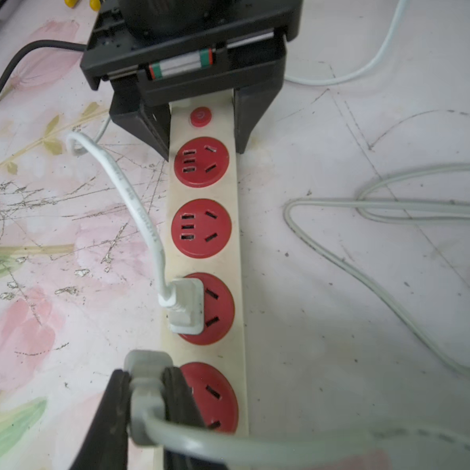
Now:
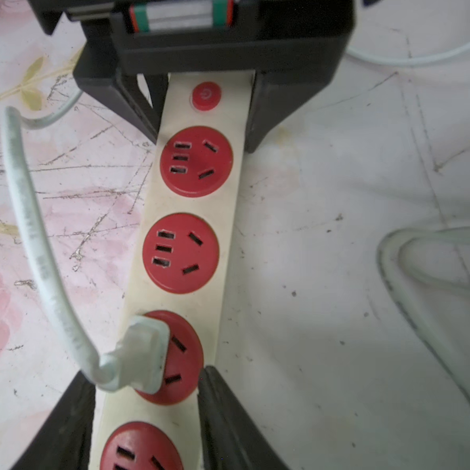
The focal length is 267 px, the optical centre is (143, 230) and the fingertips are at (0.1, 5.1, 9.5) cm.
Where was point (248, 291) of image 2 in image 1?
[251, 260]
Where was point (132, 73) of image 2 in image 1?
[152, 105]
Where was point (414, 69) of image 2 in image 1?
[339, 84]
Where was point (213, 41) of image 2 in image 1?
[204, 75]
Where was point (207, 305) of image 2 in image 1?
[229, 261]
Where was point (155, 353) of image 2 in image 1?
[195, 301]
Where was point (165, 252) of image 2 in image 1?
[189, 229]
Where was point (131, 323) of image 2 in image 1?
[173, 280]
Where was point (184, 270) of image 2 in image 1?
[207, 238]
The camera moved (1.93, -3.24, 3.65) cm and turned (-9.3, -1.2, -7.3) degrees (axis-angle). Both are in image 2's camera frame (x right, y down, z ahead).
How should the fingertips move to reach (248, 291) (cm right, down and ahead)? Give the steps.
In image 1: (251, 260)
Lens distortion: small
Corrected for the turn = (251, 260) rotated by (9.3, 1.2, 7.3) degrees = (255, 231)
Parallax in y = 231 - 291 = -60 px
Pixels from centre = 231 - 230 = 1 px
Depth = (focal length × move down - pixels from centre × move ahead) / parallax = (267 × (-3.24) - 1 × 3.65) / (-60) = (-865.08 - 3.65) / (-60) = -868.73 / (-60) = 14.5 cm
Right of the camera ≈ 5.7 cm
Down from the camera ≈ 3.1 cm
From the fingertips = (right, down, depth) - fingertips = (5.7, 3.1, 14.5) - (0.1, 5.1, 9.5) = (5.6, -2.0, 5.0) cm
Is that point where the fingertips would close? no
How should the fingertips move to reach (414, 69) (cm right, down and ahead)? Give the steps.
In image 1: (339, 84)
Lens distortion: small, but non-square pixels can throw off triangulation
Depth ≈ 14.8 cm
Right of the camera ≈ 15.1 cm
Down from the camera ≈ -8.4 cm
From the fingertips = (right, down, depth) - fingertips = (15.1, -8.4, 14.8) - (0.1, 5.1, 9.5) = (15.0, -13.5, 5.3) cm
Is that point where the fingertips would close? no
